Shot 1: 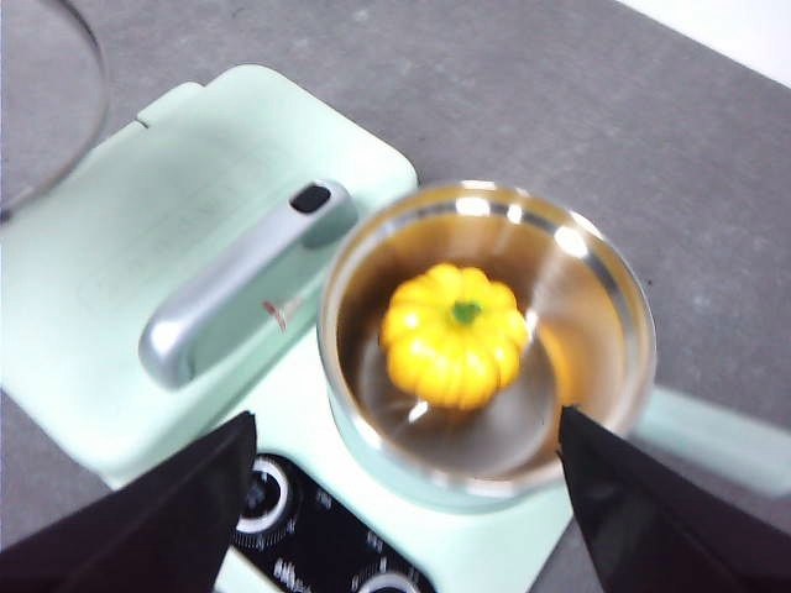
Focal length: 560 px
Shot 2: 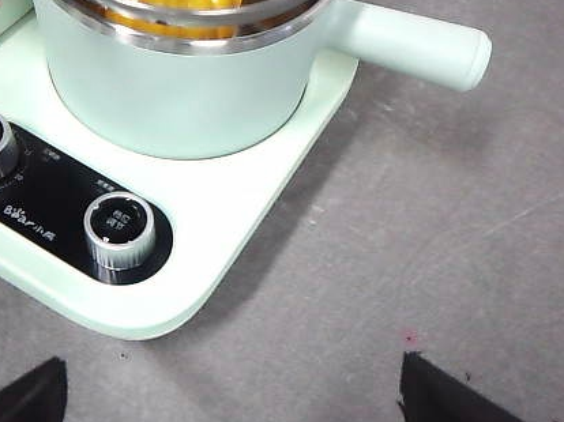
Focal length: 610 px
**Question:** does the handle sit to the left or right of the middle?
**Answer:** right

